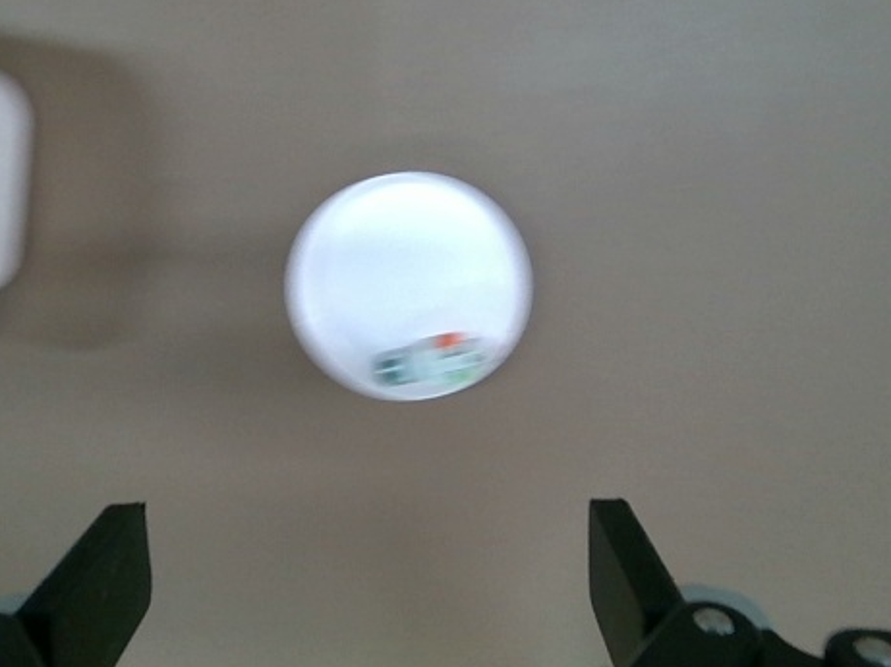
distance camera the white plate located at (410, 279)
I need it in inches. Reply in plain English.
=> The camera is separated from the white plate located at (410, 279) by 24.0 inches.
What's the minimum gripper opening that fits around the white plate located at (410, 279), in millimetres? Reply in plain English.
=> For the white plate located at (410, 279), the width is 204 millimetres.
